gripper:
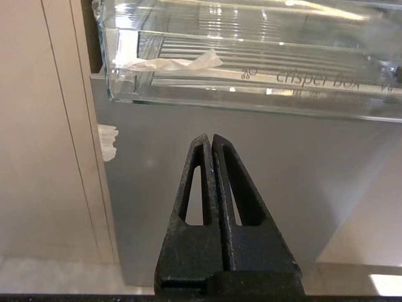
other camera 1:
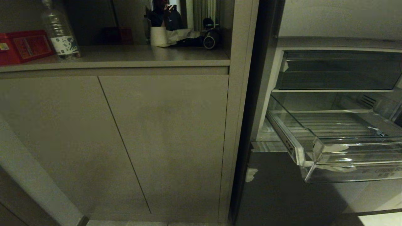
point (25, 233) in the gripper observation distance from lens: 879 millimetres.
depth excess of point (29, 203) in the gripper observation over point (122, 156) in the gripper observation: 217 millimetres.
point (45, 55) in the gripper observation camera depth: 527 millimetres.
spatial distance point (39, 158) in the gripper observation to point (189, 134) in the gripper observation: 431 millimetres.
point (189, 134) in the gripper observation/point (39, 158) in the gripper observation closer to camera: Point (189, 134) in the gripper observation.
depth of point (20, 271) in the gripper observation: 929 millimetres.
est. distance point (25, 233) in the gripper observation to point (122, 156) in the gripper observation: 588 millimetres.
